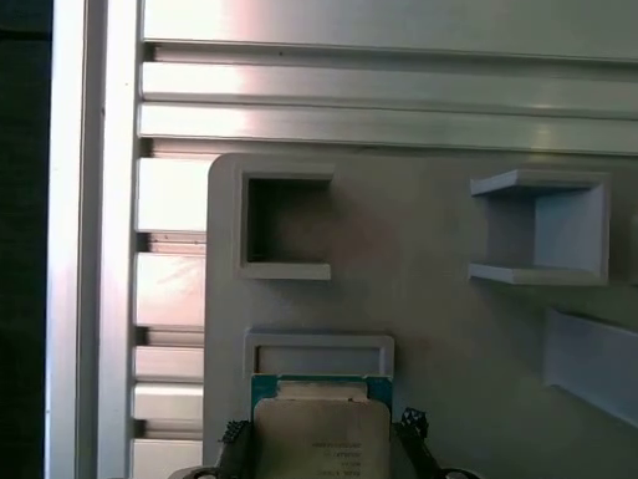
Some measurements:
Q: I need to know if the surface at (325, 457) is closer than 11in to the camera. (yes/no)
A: Yes.
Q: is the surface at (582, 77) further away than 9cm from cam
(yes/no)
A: Yes.
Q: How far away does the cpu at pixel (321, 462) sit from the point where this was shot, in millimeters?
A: 153
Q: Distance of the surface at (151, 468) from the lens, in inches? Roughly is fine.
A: 8
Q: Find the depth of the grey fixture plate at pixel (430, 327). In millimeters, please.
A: 206
